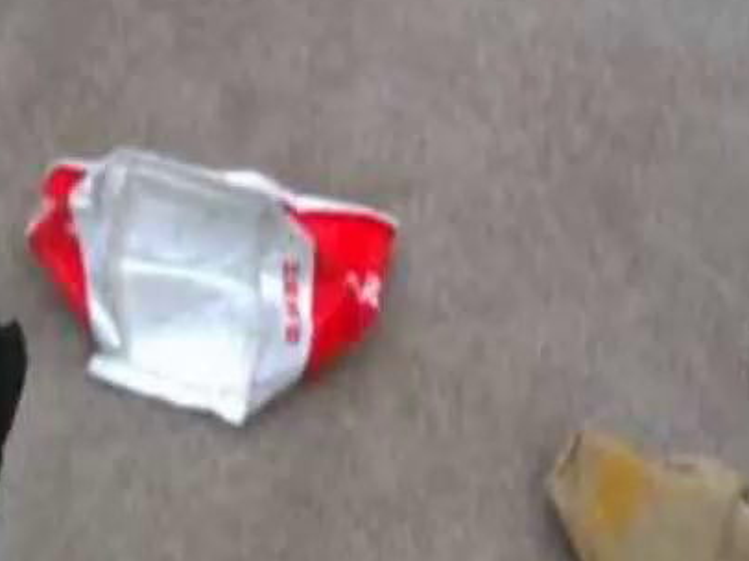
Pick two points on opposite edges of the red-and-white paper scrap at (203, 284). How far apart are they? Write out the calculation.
Real size ≈ 14.1 cm
Endpoints: (28, 230), (364, 335)
Size in pixels = √((364 - 28)² + (335 - 230)²) = 352 px
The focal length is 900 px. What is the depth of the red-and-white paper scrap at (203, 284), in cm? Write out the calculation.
Distance from the camera = focal length × real size / size in pixels = 900 × 14.1 / 352 = 36.1 cm
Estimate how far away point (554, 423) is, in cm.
38.8
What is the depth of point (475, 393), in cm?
39.1
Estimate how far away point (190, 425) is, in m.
0.369
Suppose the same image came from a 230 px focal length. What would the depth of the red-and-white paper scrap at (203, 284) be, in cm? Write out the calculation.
Distance from the camera = focal length × real size / size in pixels = 230 × 14.1 / 352 = 9.2 cm
